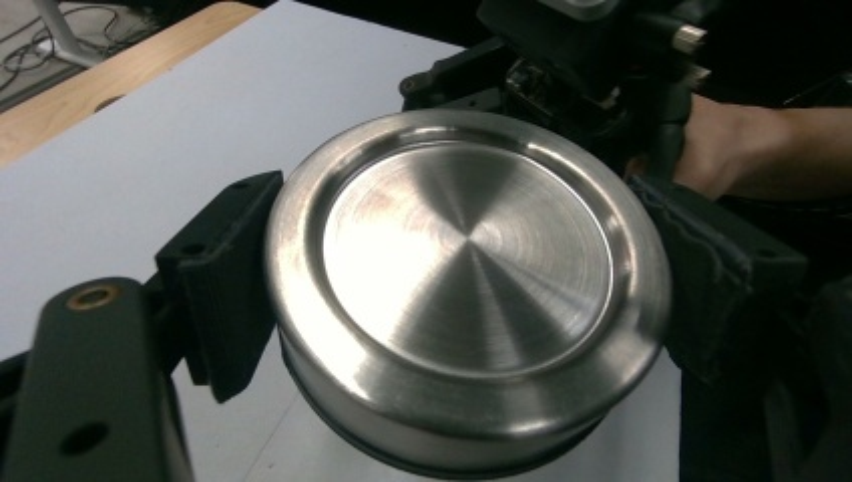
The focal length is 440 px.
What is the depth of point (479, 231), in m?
0.087
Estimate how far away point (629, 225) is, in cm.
8.8
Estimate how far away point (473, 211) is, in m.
0.090
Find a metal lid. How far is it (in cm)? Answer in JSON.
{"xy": [469, 268], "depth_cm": 8.2}
